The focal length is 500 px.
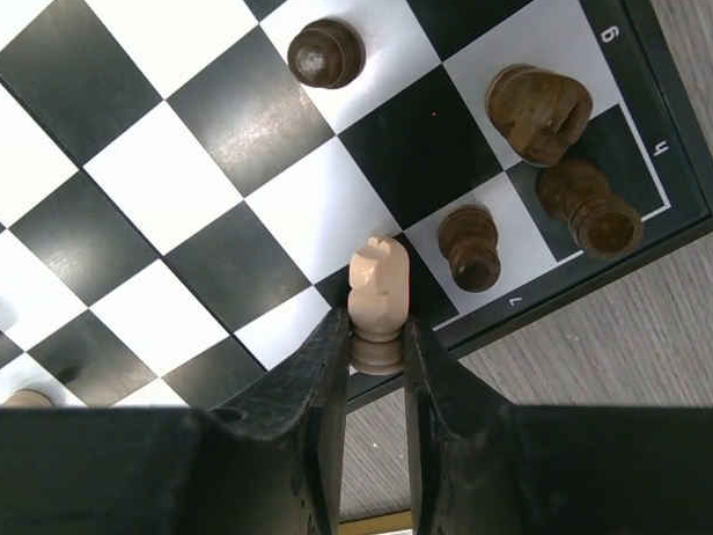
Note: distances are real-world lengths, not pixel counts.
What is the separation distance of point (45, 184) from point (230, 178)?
5.3 centimetres

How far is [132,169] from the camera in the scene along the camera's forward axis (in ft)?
0.457

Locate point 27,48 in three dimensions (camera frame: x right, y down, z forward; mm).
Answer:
(-82, -55, 128)

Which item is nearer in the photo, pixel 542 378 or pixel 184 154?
pixel 184 154

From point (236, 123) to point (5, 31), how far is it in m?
0.059

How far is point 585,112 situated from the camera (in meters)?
0.086

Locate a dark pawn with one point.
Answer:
(469, 246)

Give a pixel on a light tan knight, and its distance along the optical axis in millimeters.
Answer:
(376, 292), 130 millimeters

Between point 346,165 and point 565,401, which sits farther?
point 565,401

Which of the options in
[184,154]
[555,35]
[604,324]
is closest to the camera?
[555,35]

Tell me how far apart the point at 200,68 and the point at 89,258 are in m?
0.067

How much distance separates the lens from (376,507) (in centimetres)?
21.2

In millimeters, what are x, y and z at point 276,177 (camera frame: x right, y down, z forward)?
(-21, -24, 136)

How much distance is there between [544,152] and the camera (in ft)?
0.299

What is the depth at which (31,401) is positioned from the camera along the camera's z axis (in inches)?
6.97

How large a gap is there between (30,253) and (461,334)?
0.132 meters

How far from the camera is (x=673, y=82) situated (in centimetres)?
11.7

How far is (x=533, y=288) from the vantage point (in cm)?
14.3

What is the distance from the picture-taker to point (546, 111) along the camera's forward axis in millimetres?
88
